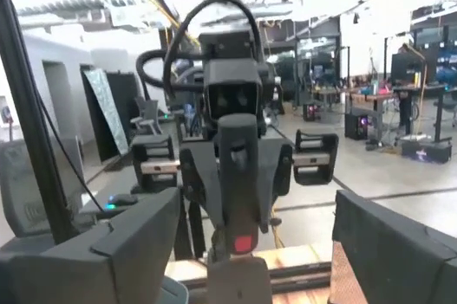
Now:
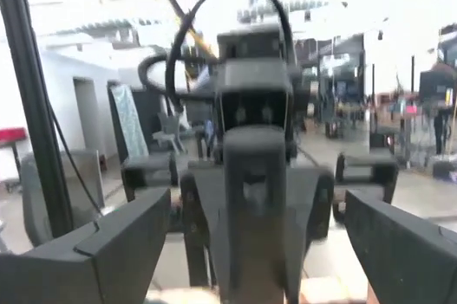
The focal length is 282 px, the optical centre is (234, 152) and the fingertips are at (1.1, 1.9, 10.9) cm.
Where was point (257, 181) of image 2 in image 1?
[239, 150]
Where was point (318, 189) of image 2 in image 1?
[281, 154]
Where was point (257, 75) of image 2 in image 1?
[235, 71]
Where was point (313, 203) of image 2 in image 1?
[278, 165]
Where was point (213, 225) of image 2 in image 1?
[208, 183]
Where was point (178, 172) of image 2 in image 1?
[174, 147]
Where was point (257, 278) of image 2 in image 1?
[241, 217]
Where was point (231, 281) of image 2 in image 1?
[224, 220]
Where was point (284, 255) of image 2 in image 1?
[258, 199]
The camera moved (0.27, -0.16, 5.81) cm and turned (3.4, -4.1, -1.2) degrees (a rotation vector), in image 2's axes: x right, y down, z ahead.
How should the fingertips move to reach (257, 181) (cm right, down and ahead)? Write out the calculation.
Match in image 1: (239, 150)
Lens distortion: small, but the parallax is too slight for a reliable depth
Depth ≈ 11.0 cm
Right of the camera = (x − centre x) × depth ÷ focal length = (257 − 234) × 11.0 ÷ 282 = 0.9 cm
Down from the camera = (y − centre y) × depth ÷ focal length = (181 − 152) × 11.0 ÷ 282 = 1.1 cm
Offset = (right, down, depth) − fingertips = (0.9, 1.1, 11.0) − (1.1, 1.9, 10.9) = (-0.2, -0.8, 0.1) cm
Between the fingers? yes
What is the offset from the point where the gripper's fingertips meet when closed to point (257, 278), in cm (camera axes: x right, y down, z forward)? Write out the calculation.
Match in image 1: (241, 217)
Lens distortion: small
Corrected for the turn = (241, 217) rotated by (-3.4, 4.1, 1.2) degrees = (260, 236)
Disparity in y = 236 − 278 = -42 px
Pixels from centre = 236 − 152 = 84 px
Depth = (focal length × move down − pixels from centre × move ahead) ÷ disparity = (282 × (-0.16) − 84 × 5.81) ÷ (-42) = (-45.12 − 488.04) ÷ (-42) = -533.16 ÷ (-42) = 12.7 cm
Right of the camera = (x − centre x) × depth ÷ focal length = (257 − 234) × 12.7 ÷ 282 = 1.0 cm
Down from the camera = (y − centre y) × depth ÷ focal length = (278 − 152) × 12.7 ÷ 282 = 5.7 cm
Offset = (right, down, depth) − fingertips = (1.0, 5.7, 12.7) − (1.1, 1.9, 10.9) = (-0.1, 3.8, 1.8) cm
Between the fingers? no
